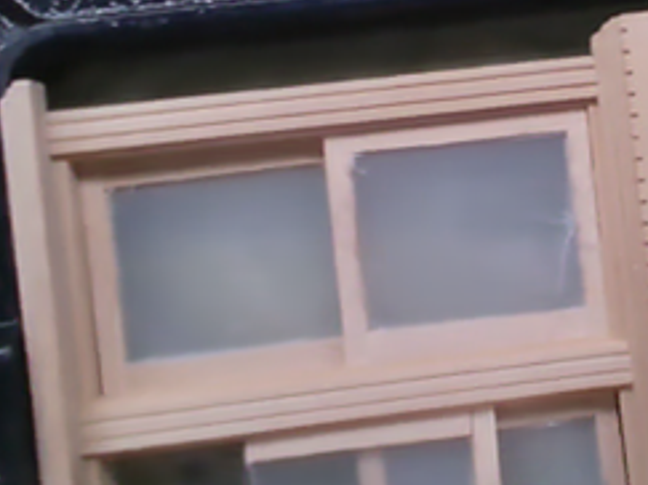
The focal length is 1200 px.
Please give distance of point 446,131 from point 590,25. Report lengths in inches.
1.7
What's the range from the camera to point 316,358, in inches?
10.6
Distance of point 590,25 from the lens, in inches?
10.5
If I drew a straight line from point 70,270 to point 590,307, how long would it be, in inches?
4.3
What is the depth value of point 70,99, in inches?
11.2
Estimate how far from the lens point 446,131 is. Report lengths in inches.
10.3
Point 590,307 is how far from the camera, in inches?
10.1
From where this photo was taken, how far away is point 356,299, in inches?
10.4
